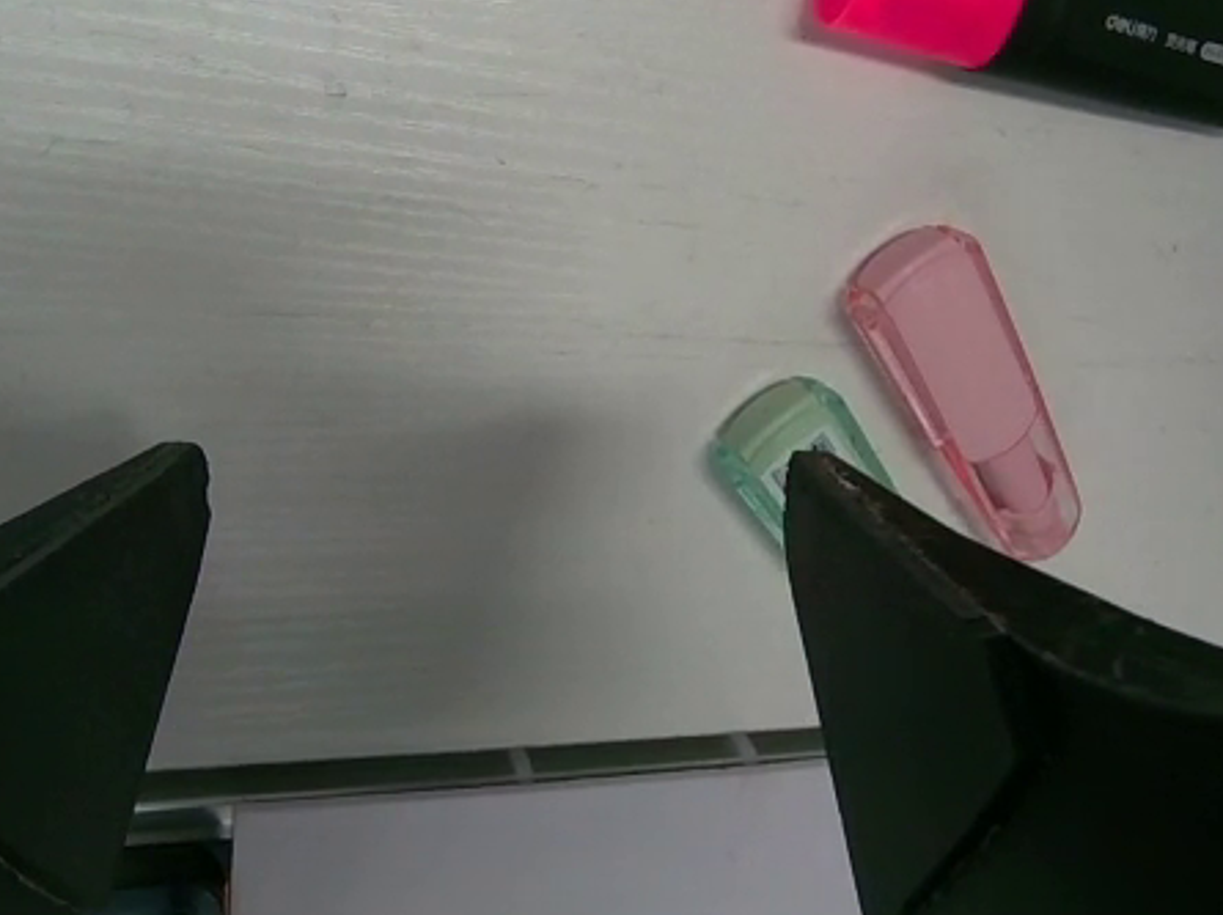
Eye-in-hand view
As the crow flies, the pink capsule @ (963, 388) to the pink-capped marker @ (1059, 6) is 7 cm.
Relative to the camera, the pink capsule sits at a depth of 21 cm.
